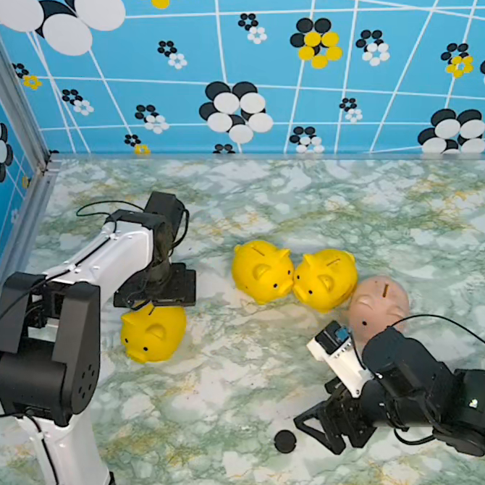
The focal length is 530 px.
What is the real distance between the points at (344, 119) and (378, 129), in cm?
8.7
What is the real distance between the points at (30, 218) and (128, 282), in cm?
41.1
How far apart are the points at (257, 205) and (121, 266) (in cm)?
54.7
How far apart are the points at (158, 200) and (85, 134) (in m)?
0.498
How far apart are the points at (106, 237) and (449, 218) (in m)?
0.749
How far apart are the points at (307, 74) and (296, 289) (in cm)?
45.3
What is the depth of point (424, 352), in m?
0.594
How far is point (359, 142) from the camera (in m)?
1.244
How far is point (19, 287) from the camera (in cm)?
51.8
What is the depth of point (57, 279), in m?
0.532
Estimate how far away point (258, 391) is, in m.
0.892
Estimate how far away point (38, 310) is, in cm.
54.5
